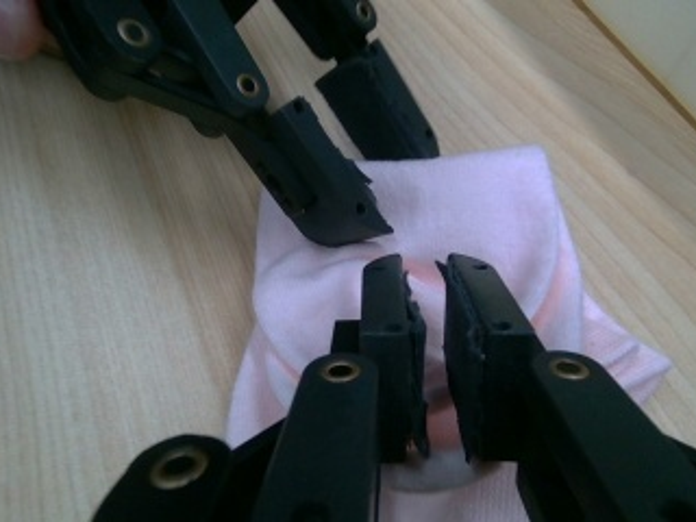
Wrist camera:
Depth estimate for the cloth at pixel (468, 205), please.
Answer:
4.2 inches
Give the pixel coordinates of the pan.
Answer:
Not found
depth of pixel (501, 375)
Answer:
2.7 inches
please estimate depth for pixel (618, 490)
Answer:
1.7 inches
